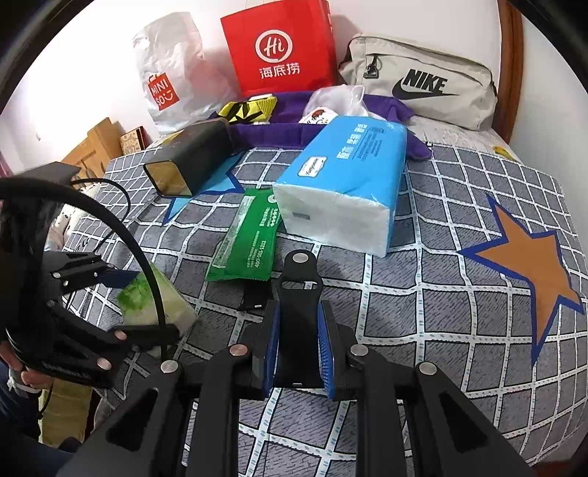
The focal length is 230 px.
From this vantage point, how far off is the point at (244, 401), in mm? 120 mm.
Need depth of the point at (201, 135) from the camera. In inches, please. 10.1 in.
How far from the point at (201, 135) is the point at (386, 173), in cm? 24.2 cm.
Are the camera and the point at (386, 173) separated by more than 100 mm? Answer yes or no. Yes.
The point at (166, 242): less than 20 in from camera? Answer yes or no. Yes.
